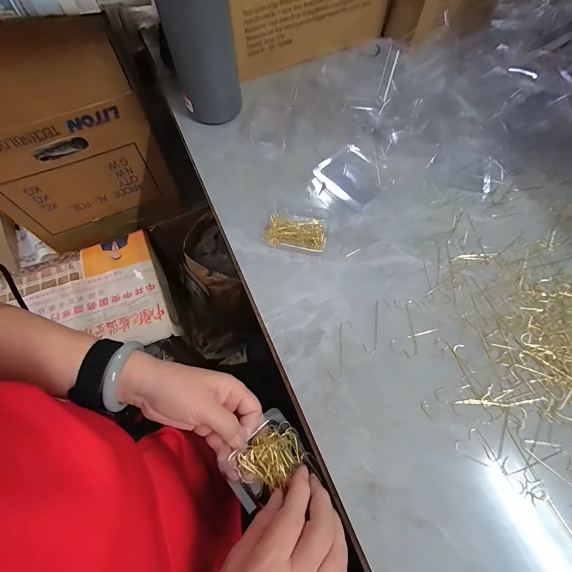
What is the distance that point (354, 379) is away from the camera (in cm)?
30.7

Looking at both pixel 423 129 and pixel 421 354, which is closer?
pixel 421 354

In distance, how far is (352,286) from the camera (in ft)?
1.145

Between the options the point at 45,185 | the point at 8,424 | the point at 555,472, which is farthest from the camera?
the point at 45,185

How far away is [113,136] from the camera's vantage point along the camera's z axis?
561mm

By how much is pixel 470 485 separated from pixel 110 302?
2.128 feet

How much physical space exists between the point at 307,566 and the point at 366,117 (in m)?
0.502

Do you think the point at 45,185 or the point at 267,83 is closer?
the point at 267,83

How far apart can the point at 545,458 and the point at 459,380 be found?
0.091 m

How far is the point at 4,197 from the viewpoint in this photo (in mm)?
581

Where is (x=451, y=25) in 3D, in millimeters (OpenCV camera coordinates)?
(273, -429, 507)

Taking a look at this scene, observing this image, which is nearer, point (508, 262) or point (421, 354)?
point (421, 354)

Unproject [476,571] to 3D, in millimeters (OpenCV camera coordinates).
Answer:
(151, 226, 246)

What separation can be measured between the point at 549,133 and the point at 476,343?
342mm

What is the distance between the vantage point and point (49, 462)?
6.96 inches

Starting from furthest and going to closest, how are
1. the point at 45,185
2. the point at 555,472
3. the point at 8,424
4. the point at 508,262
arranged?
the point at 45,185 > the point at 508,262 > the point at 555,472 > the point at 8,424

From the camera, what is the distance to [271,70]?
1.673ft

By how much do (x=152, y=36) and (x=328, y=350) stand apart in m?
0.628

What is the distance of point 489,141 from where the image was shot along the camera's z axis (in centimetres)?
42.6

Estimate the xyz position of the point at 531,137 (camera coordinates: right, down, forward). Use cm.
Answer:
(34.3, -20.8, 43.2)

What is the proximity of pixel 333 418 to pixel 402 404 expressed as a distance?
67 millimetres

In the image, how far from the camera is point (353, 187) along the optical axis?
40.5 cm

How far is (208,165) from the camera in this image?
0.426m
